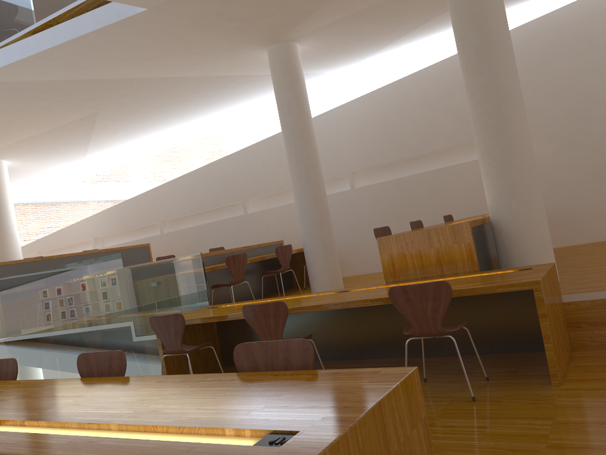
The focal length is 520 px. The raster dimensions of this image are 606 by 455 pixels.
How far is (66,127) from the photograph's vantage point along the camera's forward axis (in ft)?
29.8

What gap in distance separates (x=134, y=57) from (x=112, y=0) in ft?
5.55

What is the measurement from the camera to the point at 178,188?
10.4 meters

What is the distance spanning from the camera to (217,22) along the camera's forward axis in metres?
5.91

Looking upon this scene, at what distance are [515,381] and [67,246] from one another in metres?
11.8

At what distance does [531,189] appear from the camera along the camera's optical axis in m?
4.14

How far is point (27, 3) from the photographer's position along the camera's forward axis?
246 inches

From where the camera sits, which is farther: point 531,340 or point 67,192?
point 67,192

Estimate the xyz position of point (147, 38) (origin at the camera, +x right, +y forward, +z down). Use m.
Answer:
(-1.80, 6.10, -2.20)

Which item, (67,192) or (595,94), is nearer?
(595,94)

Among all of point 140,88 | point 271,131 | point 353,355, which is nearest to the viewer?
point 353,355

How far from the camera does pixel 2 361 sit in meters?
3.21

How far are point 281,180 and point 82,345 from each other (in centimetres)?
544

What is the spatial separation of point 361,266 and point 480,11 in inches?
192

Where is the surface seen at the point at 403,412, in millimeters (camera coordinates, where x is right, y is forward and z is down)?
(290, 1516, 534)

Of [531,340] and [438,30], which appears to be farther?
[438,30]

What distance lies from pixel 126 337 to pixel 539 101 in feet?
19.2

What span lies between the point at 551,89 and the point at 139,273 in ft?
18.5

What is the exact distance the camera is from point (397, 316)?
421 cm

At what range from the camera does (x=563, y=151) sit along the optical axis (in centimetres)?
682

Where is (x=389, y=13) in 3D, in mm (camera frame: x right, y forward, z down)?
(1054, 6379, -2600)

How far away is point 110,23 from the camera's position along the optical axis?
5604mm

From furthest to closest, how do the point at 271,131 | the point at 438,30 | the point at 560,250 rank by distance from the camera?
the point at 271,131 → the point at 438,30 → the point at 560,250
